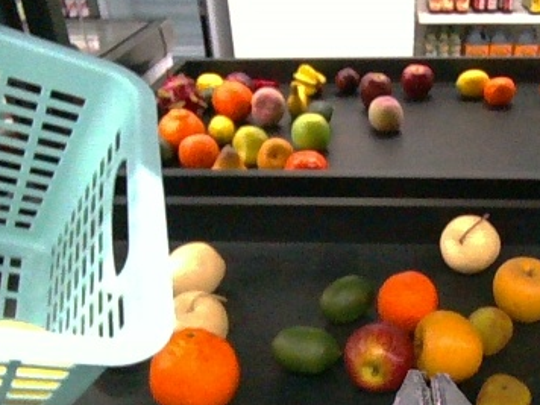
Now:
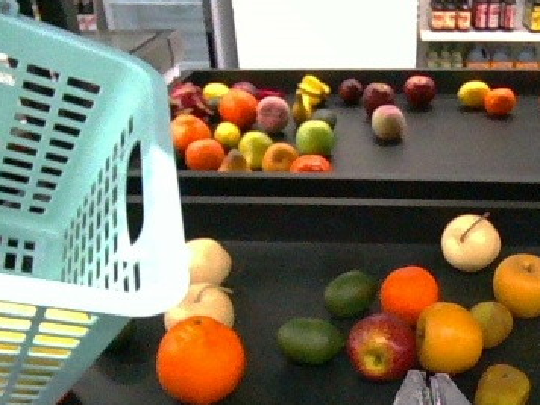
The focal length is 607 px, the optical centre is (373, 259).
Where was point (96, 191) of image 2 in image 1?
[82, 209]
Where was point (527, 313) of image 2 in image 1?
[527, 318]
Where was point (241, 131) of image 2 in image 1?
[236, 124]
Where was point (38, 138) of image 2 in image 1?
[22, 153]
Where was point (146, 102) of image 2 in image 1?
[133, 116]
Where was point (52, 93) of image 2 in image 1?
[34, 106]
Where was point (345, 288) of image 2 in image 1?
[341, 295]
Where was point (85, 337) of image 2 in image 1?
[65, 380]
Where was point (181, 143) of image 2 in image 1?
[173, 139]
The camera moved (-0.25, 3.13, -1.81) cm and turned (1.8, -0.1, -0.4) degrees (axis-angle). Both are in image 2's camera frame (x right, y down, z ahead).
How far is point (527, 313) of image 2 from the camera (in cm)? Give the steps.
Same point in image 1: (527, 318)
Lens distortion: small
With the camera's turn undone = (527, 318) rotated by (-1.8, 0.1, 0.4) degrees = (528, 338)
Shift in y = 338 - 313 = 25 px
Pixels from centre = 338 - 259 = 79 px
Depth = (focal length × move down - pixels from centre × move ahead) / shift = (607 × 3.13 - 79 × (-1.81)) / 25 = (1899.91 - (-142.99)) / 25 = 2042.9 / 25 = 81.7 cm
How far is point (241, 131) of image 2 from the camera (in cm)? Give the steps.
Same point in image 1: (236, 124)
Lens distortion: small
With the camera's turn undone = (236, 124) rotated by (-1.8, 0.1, 0.4) degrees = (239, 143)
Shift in y = 143 - 131 = 12 px
Pixels from centre = 143 - 259 = -116 px
Depth = (focal length × move down - pixels from centre × move ahead) / shift = (607 × 3.13 - (-116) × (-1.81)) / 12 = (1899.91 - 209.96) / 12 = 1689.95 / 12 = 140.8 cm
